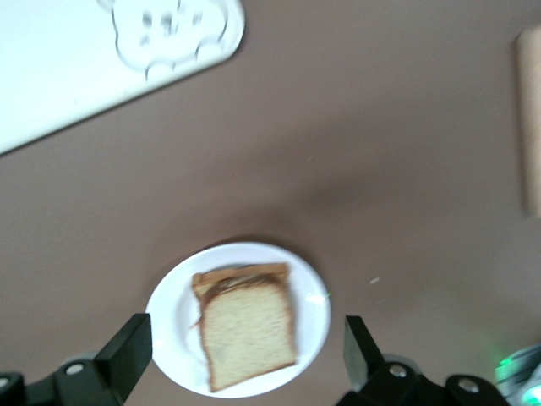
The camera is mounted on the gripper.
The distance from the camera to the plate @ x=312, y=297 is 41.1 centimeters.
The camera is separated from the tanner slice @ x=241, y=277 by 36.8 centimeters.
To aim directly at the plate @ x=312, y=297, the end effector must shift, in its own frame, down.
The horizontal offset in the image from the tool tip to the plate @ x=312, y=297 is 6.3 centimeters to the right.
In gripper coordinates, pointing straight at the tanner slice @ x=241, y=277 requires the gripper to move down.
